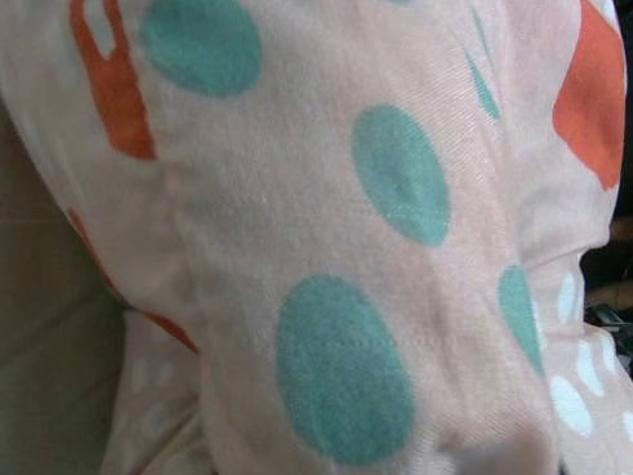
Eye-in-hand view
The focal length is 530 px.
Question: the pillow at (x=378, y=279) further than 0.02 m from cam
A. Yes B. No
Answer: A

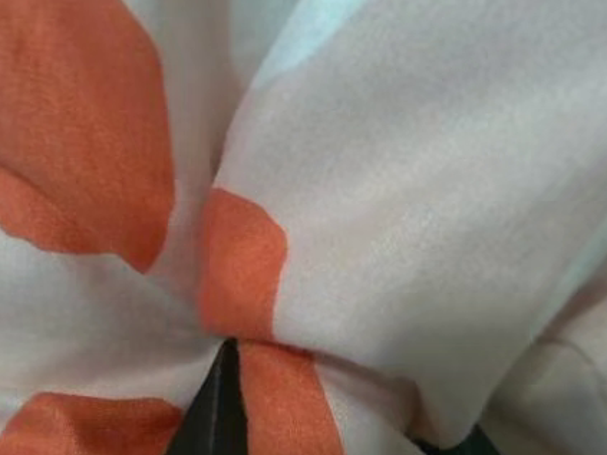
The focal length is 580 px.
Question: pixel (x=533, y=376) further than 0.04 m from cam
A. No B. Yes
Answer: B

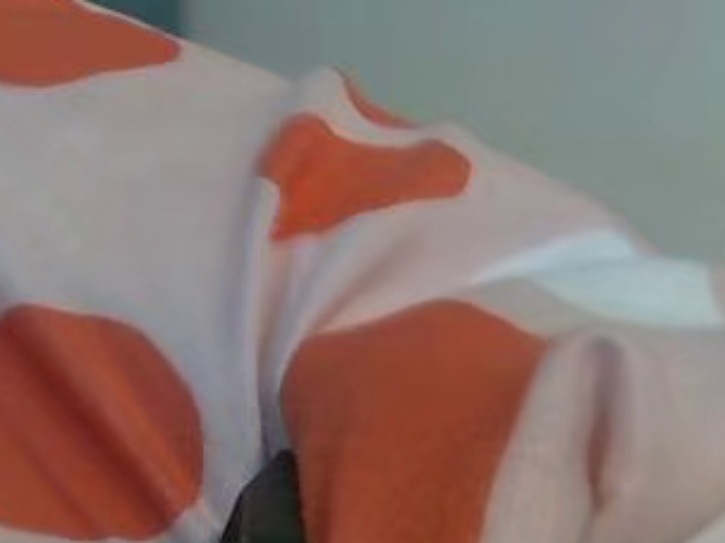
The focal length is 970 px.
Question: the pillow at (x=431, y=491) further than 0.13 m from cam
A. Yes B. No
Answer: B

